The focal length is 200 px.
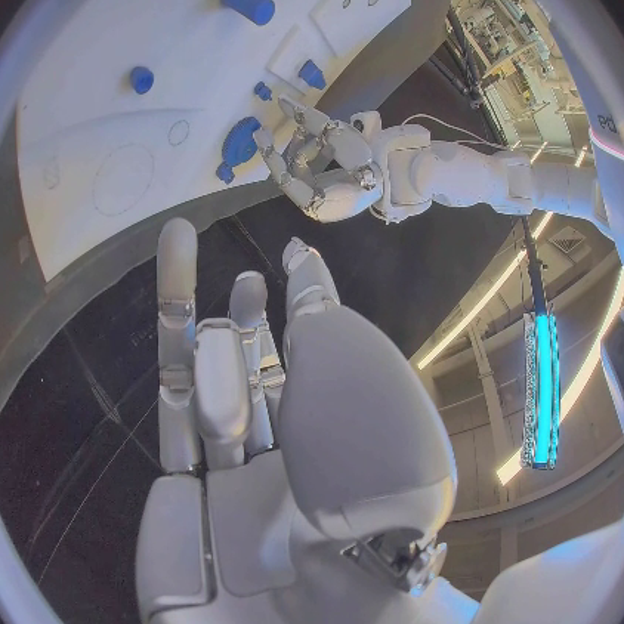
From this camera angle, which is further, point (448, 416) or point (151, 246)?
point (448, 416)

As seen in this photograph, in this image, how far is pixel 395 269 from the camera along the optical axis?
0.951m

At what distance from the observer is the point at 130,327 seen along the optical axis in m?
0.537

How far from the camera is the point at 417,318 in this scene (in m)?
1.061

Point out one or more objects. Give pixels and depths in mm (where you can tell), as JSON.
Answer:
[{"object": "white task board", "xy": [95, 121]}, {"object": "blue toothed wheel", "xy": [240, 139], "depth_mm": 212}]

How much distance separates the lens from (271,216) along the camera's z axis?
0.841m

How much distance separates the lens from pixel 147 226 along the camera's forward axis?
7.66 inches

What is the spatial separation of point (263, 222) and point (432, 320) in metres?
1.000

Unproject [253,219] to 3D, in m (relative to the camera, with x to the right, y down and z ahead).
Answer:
(-0.249, -0.320, 0.809)

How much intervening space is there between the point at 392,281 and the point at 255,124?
0.913m

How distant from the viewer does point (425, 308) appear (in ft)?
3.354

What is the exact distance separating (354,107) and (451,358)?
3037 mm

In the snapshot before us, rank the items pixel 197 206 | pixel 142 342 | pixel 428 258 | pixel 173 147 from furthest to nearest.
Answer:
pixel 428 258 → pixel 142 342 → pixel 197 206 → pixel 173 147

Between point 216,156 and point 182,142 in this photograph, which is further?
point 216,156

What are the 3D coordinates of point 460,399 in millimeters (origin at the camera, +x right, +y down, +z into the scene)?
(1963, 896, 2105)

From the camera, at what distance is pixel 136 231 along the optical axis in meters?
0.181

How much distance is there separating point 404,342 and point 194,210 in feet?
3.915

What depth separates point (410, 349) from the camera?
1.172m
